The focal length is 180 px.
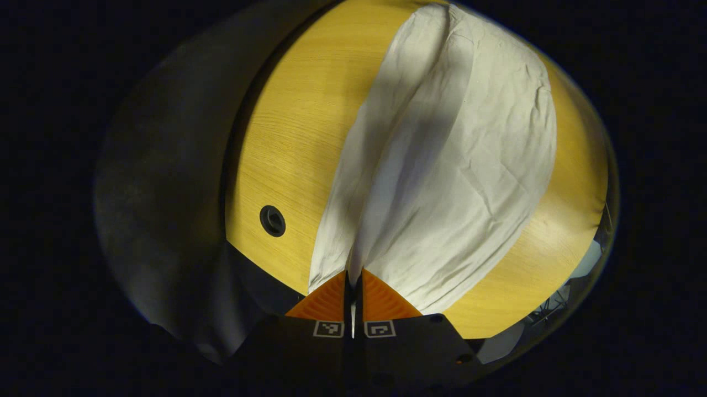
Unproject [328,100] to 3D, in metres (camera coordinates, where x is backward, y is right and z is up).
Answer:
(-0.152, -0.025, 0.118)

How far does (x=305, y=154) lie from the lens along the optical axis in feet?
0.587

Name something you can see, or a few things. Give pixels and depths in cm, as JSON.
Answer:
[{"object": "wrinkled white cloth trousers", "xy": [442, 165], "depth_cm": 13.3}]

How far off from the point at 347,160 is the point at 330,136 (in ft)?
0.113

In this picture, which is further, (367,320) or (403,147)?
(403,147)

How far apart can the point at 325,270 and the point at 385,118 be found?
207mm

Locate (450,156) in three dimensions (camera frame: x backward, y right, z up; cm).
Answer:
(-12.9, 8.2, 4.4)

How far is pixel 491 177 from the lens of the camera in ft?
0.399

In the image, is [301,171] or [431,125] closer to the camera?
[431,125]

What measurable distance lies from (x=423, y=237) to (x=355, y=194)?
8.1 centimetres

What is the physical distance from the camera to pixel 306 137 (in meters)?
0.171

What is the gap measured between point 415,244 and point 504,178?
4.48 inches

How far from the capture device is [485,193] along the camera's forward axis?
0.127 metres

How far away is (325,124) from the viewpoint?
0.531 ft

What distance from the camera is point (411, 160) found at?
0.136 meters

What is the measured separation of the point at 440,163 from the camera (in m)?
0.133

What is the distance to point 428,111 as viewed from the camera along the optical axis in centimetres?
12.0

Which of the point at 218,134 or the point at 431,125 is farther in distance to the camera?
the point at 218,134
